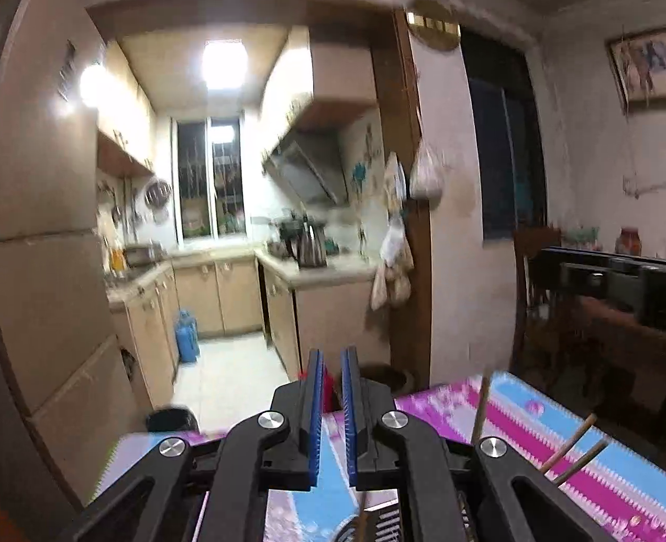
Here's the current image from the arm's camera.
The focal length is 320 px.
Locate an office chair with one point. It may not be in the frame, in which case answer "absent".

absent

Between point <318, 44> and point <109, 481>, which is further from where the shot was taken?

The more distant is point <318, 44>.

